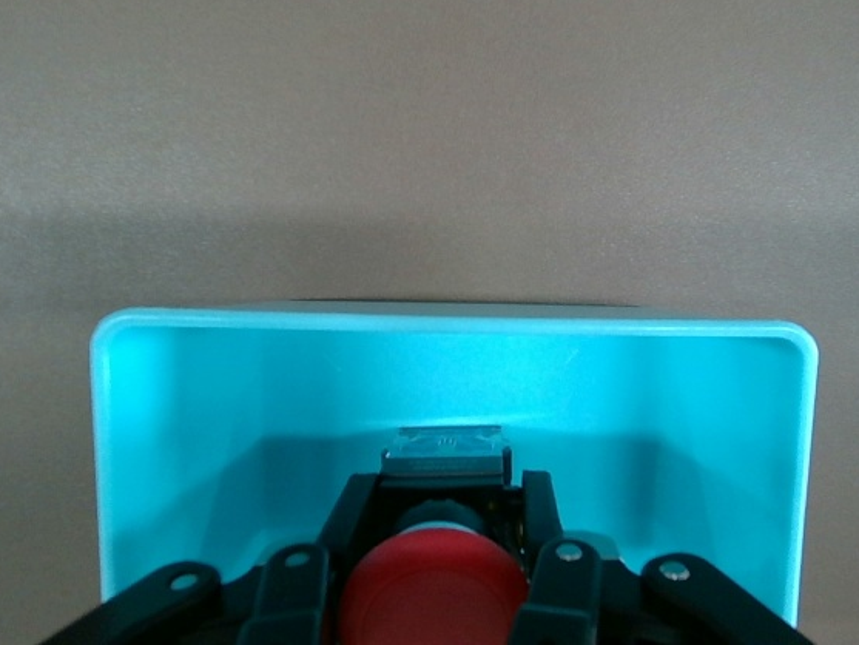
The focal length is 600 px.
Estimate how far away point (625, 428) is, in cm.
19.1
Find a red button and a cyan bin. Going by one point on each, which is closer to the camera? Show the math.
Red button: at (429, 601), depth ≈ 10.7 cm
Cyan bin: at (454, 375), depth ≈ 18.7 cm
Comparison: 10.7 < 18.7
Closer to the camera: red button
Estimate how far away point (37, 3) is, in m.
0.17
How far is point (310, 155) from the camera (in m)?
0.18
